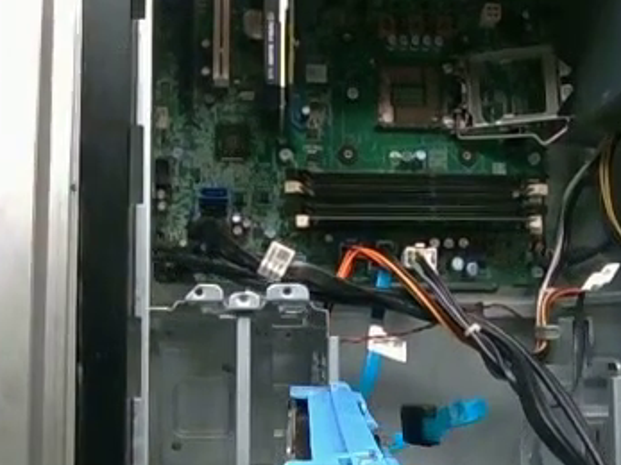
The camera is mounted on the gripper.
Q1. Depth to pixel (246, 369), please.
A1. Close to 11.4 in.

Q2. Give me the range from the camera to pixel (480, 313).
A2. Roughly 17.3 in from the viewpoint.

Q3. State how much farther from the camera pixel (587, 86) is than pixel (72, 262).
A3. Looks like 4.3 in.

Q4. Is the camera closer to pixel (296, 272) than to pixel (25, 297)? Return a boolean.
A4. True

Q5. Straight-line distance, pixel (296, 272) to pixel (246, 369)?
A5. Straight line: 3.4 in.

